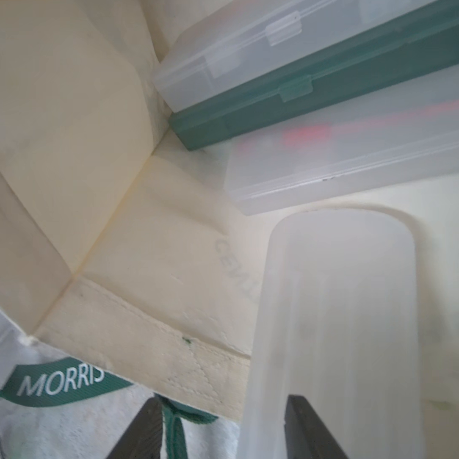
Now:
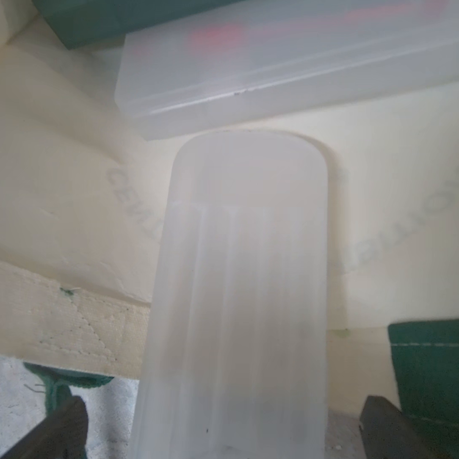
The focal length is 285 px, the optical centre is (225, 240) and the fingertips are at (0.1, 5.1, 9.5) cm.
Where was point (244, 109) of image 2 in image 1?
[332, 189]
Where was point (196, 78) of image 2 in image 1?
[289, 168]
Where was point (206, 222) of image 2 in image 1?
[299, 287]
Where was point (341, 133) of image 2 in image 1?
[429, 205]
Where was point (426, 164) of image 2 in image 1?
out of view
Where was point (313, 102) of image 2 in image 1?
[398, 179]
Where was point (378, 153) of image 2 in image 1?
out of view
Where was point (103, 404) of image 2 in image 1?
[204, 441]
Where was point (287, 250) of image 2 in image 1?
[375, 314]
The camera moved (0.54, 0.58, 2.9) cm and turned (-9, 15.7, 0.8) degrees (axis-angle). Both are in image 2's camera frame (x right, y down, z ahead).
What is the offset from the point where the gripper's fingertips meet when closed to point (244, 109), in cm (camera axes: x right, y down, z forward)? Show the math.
In image 1: (332, 189)
Lens distortion: small, but non-square pixels can throw off triangulation
Depth: about 14.7 cm
Right of the camera: about 1.0 cm
Down from the camera: about -6.3 cm
Offset = (right, down, depth) - fingertips = (1.0, -6.3, 14.7) - (0.1, 5.1, 9.5) = (0.9, -11.4, 5.2) cm
Between the fingers? no
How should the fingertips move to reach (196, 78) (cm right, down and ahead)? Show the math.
In image 1: (289, 168)
Lens distortion: small, but non-square pixels can throw off triangulation
Depth: about 14.5 cm
Right of the camera: about -1.5 cm
Down from the camera: about -7.7 cm
Offset = (right, down, depth) - fingertips = (-1.5, -7.7, 14.5) - (0.1, 5.1, 9.5) = (-1.6, -12.8, 5.0) cm
Between the fingers? no
